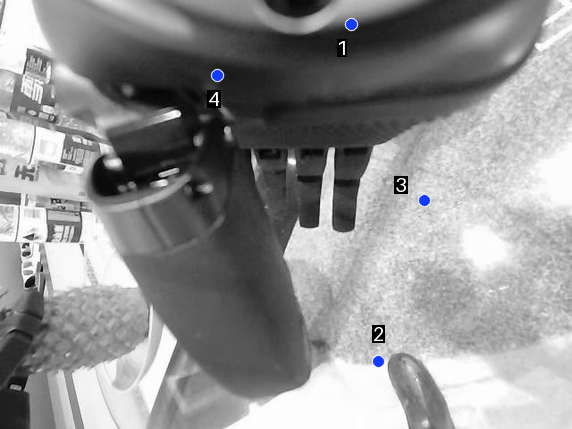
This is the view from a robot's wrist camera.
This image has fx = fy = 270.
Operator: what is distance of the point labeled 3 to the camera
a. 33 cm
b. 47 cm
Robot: b.
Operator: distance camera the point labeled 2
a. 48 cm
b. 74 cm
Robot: a.
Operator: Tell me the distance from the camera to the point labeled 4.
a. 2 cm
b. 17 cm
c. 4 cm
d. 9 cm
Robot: c.
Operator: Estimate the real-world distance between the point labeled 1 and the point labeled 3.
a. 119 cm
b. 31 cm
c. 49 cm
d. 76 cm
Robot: c.
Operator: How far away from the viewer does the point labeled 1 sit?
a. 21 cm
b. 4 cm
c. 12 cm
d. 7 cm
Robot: b.
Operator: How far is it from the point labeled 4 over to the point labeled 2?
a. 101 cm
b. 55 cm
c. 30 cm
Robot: b.
